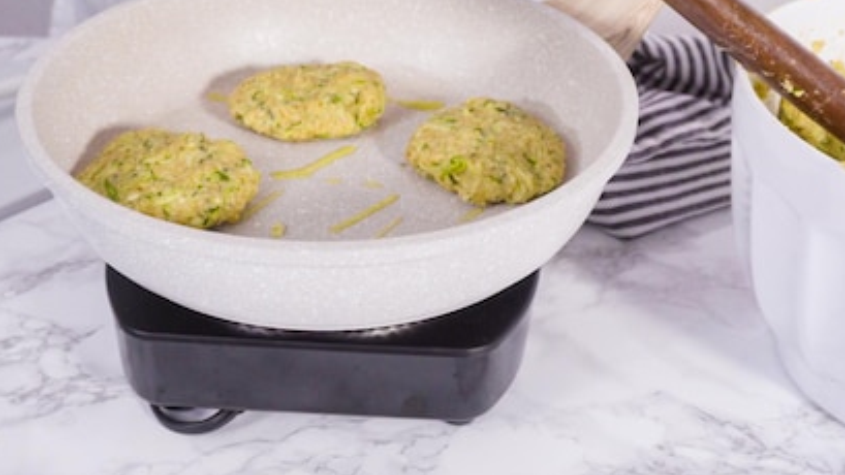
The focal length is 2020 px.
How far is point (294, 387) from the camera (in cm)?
86.6
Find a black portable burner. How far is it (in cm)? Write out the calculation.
Position in the image: (319, 362)
Edges: (120, 358), (521, 358)
Size in the image = 521 - 120 = 401 px
Physical size ≈ 17.1 cm
Distance = focal length * physical size / size in the image = 2020 * 17.1 / 401 = 86.1 cm
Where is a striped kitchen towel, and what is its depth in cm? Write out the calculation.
Position in the image: (672, 139)
Edges: (647, 232), (701, 36)
Size in the image = sqrt((701 - 647)^2 + (232 - 36)^2) = 203 px
Physical size ≈ 10.3 cm
Distance = focal length * physical size / size in the image = 2020 * 10.3 / 203 = 102.5 cm
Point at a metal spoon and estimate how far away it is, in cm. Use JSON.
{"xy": [781, 65], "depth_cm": 86.0}
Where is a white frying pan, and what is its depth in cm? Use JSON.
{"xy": [358, 193], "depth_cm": 94.6}
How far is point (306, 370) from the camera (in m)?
0.860
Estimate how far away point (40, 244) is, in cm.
99.7
